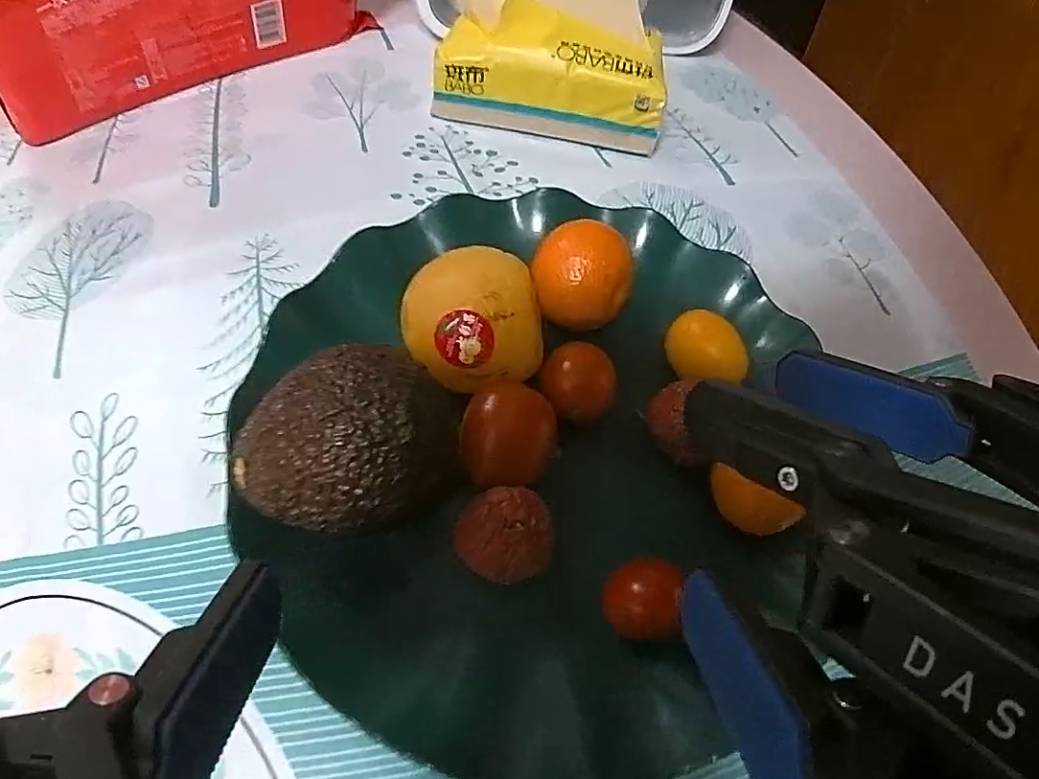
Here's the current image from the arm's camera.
Question: Viewing this photo upside down, on which side of the yellow tissue pack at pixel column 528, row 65 does the avocado appear: left or right?
Answer: Right.

Question: Discarding the one that sits lower in the picture, which of the avocado or the yellow tissue pack is kept?
Answer: The yellow tissue pack.

Question: Compared with the avocado, which side edge of the frame is the yellow tissue pack closer to, right or left?
Answer: Right.

Question: To get the yellow tissue pack sharp after focusing on the avocado, would the focus have to move farther out?
Answer: Yes.

